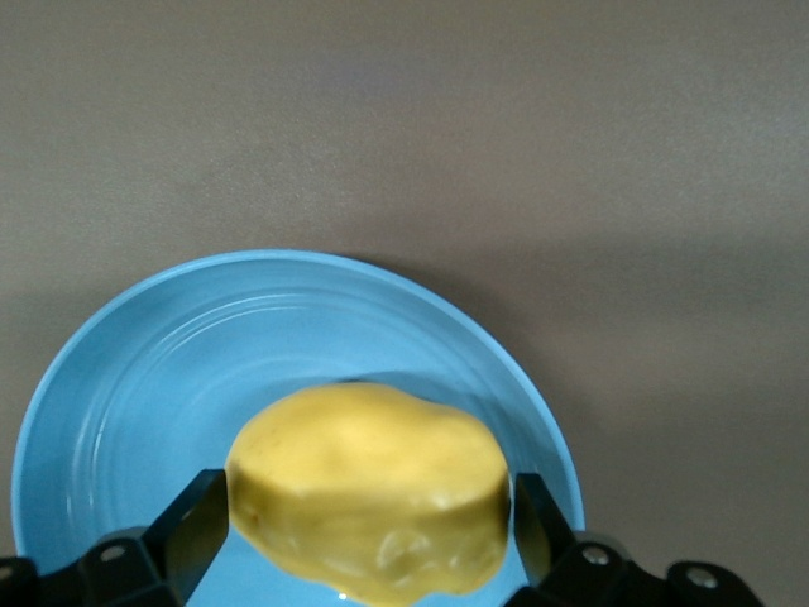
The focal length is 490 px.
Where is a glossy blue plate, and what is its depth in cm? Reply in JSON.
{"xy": [142, 404], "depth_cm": 17.6}
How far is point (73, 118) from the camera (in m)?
0.17
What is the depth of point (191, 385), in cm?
17.5
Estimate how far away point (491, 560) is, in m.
0.14
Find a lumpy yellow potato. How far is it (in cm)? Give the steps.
Location: (369, 487)
Opposite edges: (232, 447), (505, 536)
Size in pixels = sqrt((505 - 232)^2 + (536 - 447)^2) = 287 px
Physical size ≈ 8.7 cm
Distance from the camera = focal length * physical size / size in pixels = 490 * 8.7 / 287 = 14.9 cm
